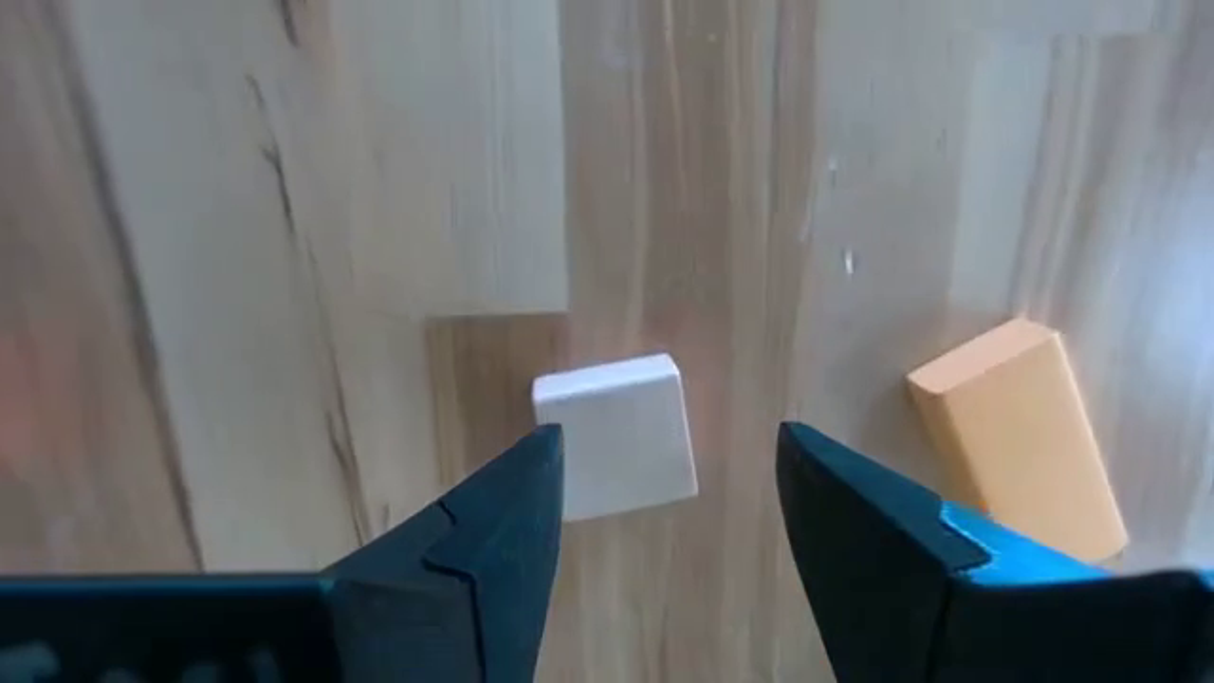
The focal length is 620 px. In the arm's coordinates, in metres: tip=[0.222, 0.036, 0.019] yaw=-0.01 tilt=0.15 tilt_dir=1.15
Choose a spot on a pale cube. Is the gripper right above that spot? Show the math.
Pale cube: pixel (611, 437)
Going straight down, the gripper lands at: (662, 405)
Gap right in the image ~ -0.011 m
Gap up in the image ~ -0.007 m
Image right, in the arm's axes = (cos(yaw), sin(yaw)) = (cos(-0.01), sin(-0.01)) = (1.000, -0.010)
Image up, in the arm's axes = (-sin(yaw), cos(yaw)) = (0.010, 1.000)
Move = gap right * image right + gap up * image up = -0.011 * (1.000, -0.010) + (-0.007) * (0.010, 1.000) = (-0.011, -0.007) m
New position = tip + move = (0.222, 0.036) + (-0.011, -0.007) = (0.211, 0.029) m
Length of the move = sqrt((-0.011)**2 + (-0.007)**2) = 0.013 m
Lined up (within 0.02 m)? 0.013 < 0.02, so yes
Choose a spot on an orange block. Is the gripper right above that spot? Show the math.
Orange block: pixel (1015, 441)
Going straight down, the gripper lands at: (662, 405)
Gap right in the image ~ 0.080 m
Gap up in the image ~ -0.010 m
Image right, in the arm's axes = (cos(yaw), sin(yaw)) = (cos(-0.01), sin(-0.01)) = (1.000, -0.010)
Image up, in the arm's axes = (-sin(yaw), cos(yaw)) = (0.010, 1.000)
Move = gap right * image right + gap up * image up = 0.080 * (1.000, -0.010) + (-0.010) * (0.010, 1.000) = (0.080, -0.011) m
New position = tip + move = (0.222, 0.036) + (0.080, -0.011) = (0.302, 0.025) m
Length of the move = sqrt(0.080**2 + (-0.011)**2) = 0.081 m
Lined up (within 0.02 m)? 0.081 >= 0.02, so no
